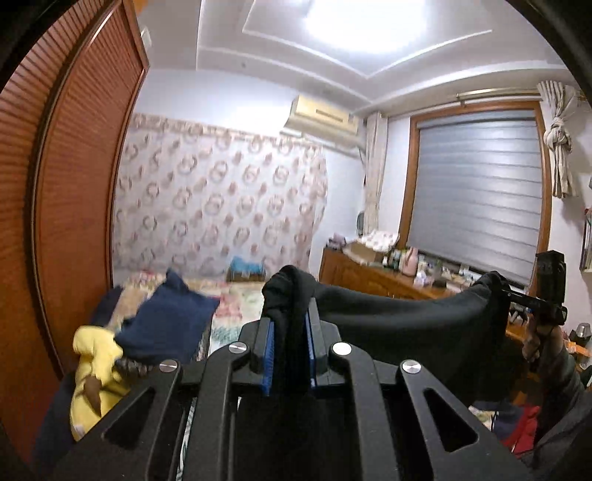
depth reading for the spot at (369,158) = 8.0 feet
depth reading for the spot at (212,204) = 7.0 feet
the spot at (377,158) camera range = 7.8 feet
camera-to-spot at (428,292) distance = 4.7 feet
